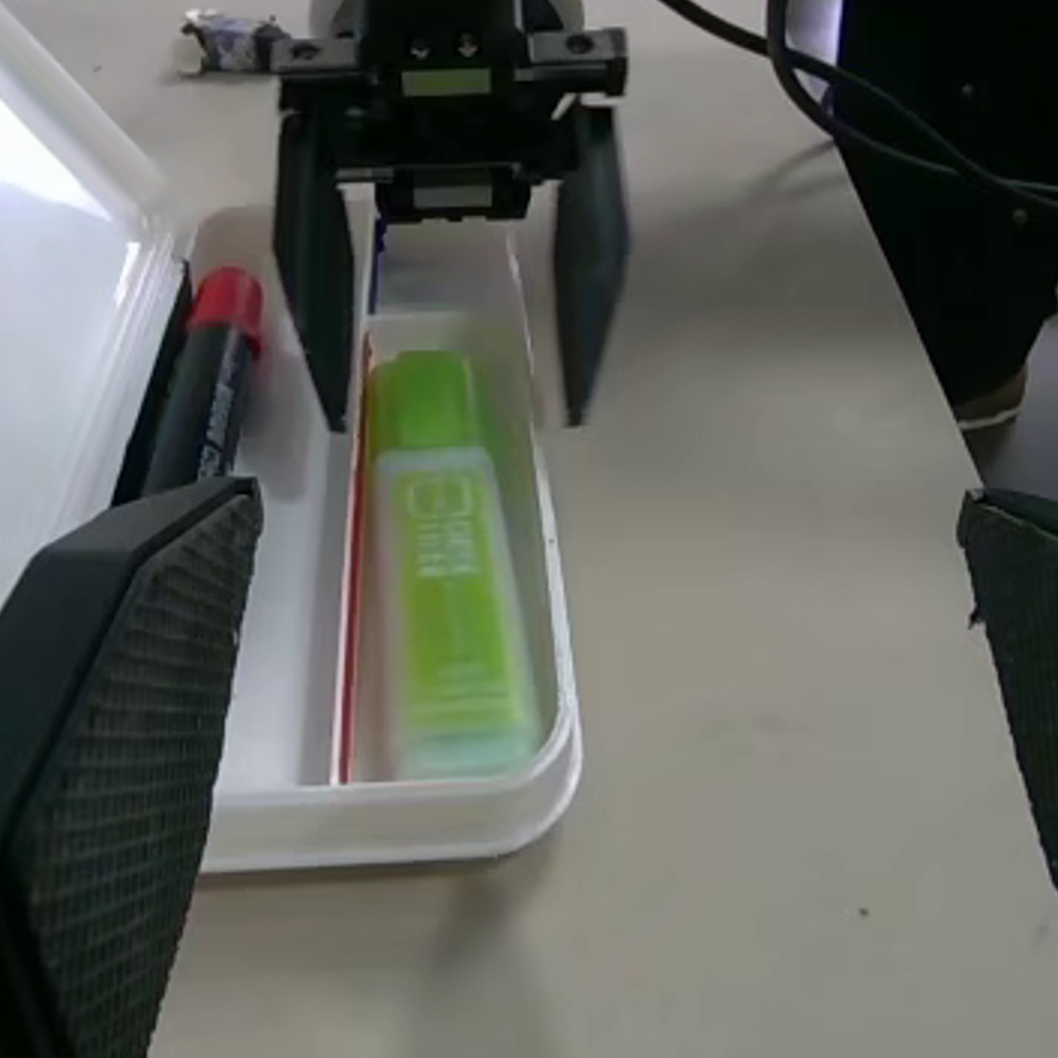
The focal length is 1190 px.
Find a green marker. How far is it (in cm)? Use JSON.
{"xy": [463, 717], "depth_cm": 19.5}
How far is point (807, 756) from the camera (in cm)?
20.0
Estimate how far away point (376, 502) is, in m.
0.236
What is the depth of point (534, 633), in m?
0.215
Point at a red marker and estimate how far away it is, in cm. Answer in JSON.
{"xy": [196, 439], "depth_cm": 24.0}
